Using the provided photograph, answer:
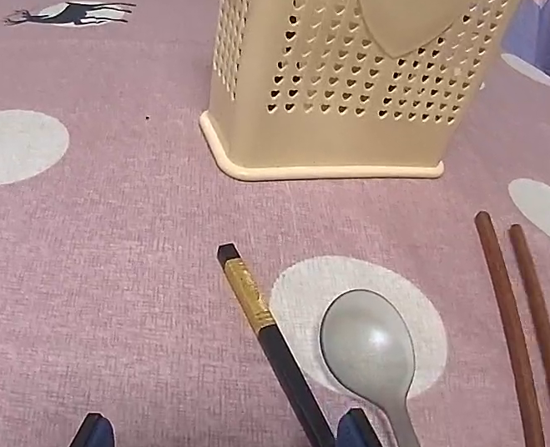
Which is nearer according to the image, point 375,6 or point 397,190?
point 375,6

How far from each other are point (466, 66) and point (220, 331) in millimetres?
174

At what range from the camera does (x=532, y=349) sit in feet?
0.648

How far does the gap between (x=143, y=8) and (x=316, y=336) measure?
0.345 m

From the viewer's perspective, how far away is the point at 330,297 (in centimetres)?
19.6

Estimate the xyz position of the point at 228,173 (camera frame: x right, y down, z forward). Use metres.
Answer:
(-0.022, -0.024, 0.240)

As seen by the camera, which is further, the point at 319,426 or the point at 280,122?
the point at 280,122

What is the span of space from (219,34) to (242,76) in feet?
0.134

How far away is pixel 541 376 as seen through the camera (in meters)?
0.187

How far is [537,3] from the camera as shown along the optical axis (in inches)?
28.65

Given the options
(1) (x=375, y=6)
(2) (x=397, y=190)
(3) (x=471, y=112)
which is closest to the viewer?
(1) (x=375, y=6)

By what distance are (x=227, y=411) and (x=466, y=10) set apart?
0.196m

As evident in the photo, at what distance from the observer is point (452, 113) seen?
255 millimetres

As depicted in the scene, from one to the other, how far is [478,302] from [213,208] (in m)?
0.124

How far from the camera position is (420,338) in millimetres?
190

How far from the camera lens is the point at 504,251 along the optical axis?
24.6 centimetres

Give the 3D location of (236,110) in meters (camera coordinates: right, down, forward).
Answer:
(-0.016, -0.051, 0.224)

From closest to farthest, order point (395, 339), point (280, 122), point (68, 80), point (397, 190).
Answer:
point (395, 339) → point (280, 122) → point (397, 190) → point (68, 80)

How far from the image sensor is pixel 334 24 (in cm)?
20.0

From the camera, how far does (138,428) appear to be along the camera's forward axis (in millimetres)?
139

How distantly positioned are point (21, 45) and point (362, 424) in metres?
0.341

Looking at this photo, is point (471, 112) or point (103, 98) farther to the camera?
point (471, 112)

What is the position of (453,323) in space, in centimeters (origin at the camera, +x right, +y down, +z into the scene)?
(7.4, 4.0, 20.0)
